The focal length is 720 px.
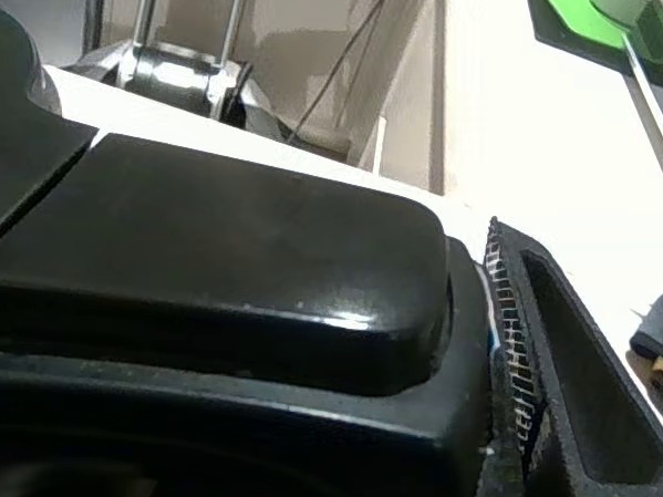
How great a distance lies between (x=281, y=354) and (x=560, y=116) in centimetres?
74.3

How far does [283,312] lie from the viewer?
64 mm

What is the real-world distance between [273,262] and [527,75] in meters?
0.78

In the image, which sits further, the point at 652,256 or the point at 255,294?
the point at 652,256

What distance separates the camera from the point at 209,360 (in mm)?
65

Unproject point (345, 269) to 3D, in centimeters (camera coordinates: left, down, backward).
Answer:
(-0.2, 0.2, -7.1)

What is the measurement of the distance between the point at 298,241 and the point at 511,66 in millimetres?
779

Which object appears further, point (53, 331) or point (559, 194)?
point (559, 194)

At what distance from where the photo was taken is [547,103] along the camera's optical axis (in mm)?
762

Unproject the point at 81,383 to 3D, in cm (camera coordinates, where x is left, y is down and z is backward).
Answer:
(2.1, 1.2, -6.1)

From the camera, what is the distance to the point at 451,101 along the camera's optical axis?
711 mm

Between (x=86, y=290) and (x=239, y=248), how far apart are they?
0.051 ft

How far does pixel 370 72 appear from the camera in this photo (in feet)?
4.98

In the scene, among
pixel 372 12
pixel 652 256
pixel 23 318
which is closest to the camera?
pixel 23 318

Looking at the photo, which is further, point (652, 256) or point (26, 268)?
point (652, 256)

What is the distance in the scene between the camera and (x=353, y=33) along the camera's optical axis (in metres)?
1.57

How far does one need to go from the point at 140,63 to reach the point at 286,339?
47.90 inches

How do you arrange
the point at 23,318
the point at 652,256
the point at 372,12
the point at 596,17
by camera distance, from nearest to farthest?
the point at 23,318
the point at 652,256
the point at 596,17
the point at 372,12

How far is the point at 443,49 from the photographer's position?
831 millimetres

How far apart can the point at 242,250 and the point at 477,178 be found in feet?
1.87

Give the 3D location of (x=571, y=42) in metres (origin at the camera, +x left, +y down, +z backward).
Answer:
(-0.297, -0.254, -0.886)

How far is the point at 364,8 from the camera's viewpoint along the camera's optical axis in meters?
1.52

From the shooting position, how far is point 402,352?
6.5cm
